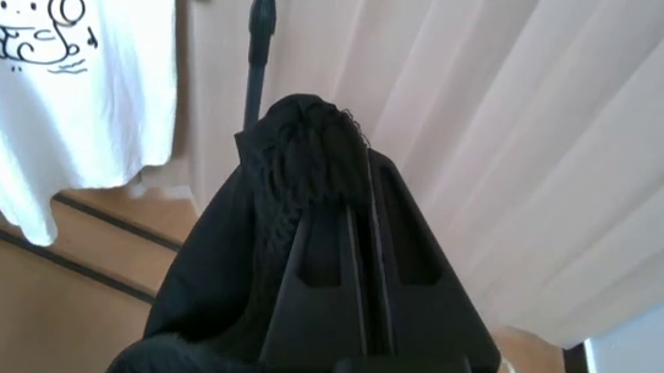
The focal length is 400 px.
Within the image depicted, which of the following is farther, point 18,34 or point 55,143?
point 55,143

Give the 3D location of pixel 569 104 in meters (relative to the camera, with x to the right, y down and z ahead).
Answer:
(0.426, -0.147, 0.714)

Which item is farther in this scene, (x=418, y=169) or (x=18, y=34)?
(x=418, y=169)

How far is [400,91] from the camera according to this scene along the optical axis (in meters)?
0.78

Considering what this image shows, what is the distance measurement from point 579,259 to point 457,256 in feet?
0.92

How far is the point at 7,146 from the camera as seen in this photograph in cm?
58.2

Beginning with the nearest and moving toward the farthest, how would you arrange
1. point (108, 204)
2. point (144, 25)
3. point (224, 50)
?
point (144, 25) → point (224, 50) → point (108, 204)

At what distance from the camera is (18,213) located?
67.1 centimetres

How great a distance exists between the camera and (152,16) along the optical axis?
2.294ft

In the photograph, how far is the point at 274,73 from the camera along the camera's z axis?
0.82 metres

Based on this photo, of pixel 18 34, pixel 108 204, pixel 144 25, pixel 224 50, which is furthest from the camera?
pixel 108 204

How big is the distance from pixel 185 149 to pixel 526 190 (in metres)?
0.85

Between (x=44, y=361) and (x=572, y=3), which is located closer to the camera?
(x=572, y=3)

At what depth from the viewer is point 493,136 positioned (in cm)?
79.8

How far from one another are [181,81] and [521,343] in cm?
121.7

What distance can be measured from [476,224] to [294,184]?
95.7cm

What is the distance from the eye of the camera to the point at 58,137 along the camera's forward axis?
0.72 metres

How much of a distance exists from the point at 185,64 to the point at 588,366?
1322 mm

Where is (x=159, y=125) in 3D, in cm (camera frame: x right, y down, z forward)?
(-38.4, -13.7, 87.6)

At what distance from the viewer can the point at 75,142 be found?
74.9 centimetres

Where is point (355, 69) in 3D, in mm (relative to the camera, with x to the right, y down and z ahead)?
(48, -239, 807)

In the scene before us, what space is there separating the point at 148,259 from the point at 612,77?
44.65 inches

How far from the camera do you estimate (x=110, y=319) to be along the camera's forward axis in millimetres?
963
